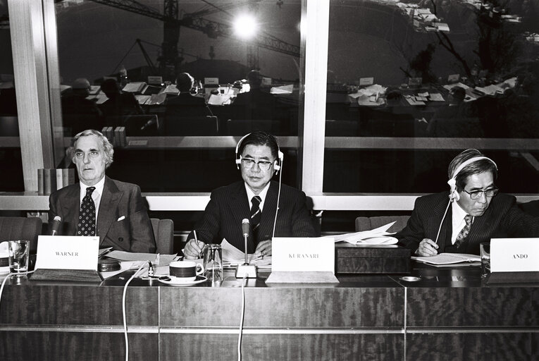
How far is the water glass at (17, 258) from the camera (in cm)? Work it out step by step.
Edges: (19, 239), (19, 273)
Physical span ~ 12.6 cm
Span in the image = 273 - 239 = 34 px
Focal length ~ 560 px
Depth = focal length * physical span / span in the image = 560 * 12.6 / 34 = 207.5 cm
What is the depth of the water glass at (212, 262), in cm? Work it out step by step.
Edges: (212, 243), (213, 286)
Physical span ~ 15.3 cm
Span in the image = sqrt((213 - 212)**2 + (286 - 243)**2) = 43 px
Depth = focal length * physical span / span in the image = 560 * 15.3 / 43 = 199.3 cm
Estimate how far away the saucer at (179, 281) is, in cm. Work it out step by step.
Edges: (157, 280), (208, 280)
Physical span ~ 17.2 cm
Span in the image = 208 - 157 = 51 px
Depth = focal length * physical span / span in the image = 560 * 17.2 / 51 = 188.9 cm
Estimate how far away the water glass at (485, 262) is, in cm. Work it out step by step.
Edges: (484, 242), (485, 277)
Physical span ~ 12.9 cm
Span in the image = sqrt((485 - 484)**2 + (277 - 242)**2) = 35 px
Depth = focal length * physical span / span in the image = 560 * 12.9 / 35 = 206.4 cm
